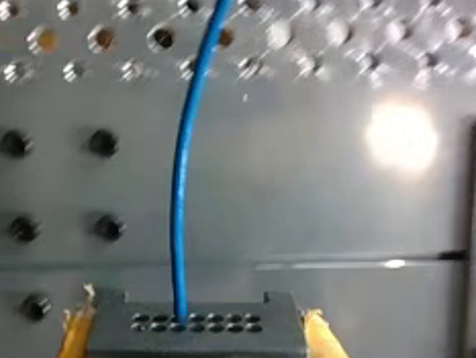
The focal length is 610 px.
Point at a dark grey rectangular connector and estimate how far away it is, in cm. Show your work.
Pixel: (229, 354)
Opposite edges: (89, 342), (305, 347)
Apparent size = sqrt((305 - 89)**2 + (347 - 342)**2) = 216 px
Actual size ~ 4.1 cm
Distance from the camera = focal length * actual size / apparent size = 610 * 4.1 / 216 = 11.6 cm
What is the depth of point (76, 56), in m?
0.209
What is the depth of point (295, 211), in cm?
22.3
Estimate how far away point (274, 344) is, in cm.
11.4
